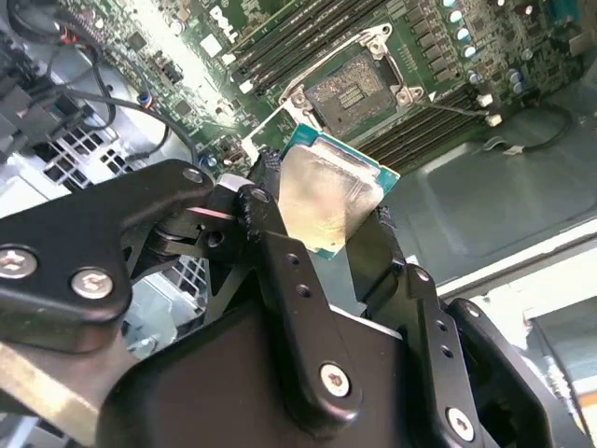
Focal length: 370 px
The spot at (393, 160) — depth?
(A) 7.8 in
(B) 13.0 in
B
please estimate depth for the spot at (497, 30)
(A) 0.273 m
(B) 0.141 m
A
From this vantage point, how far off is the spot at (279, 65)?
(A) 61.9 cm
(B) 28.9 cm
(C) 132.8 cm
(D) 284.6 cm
B
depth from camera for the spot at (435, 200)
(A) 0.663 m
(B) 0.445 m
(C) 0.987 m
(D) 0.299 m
D
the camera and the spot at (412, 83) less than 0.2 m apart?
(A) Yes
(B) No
B
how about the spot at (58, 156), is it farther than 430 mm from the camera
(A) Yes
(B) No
B
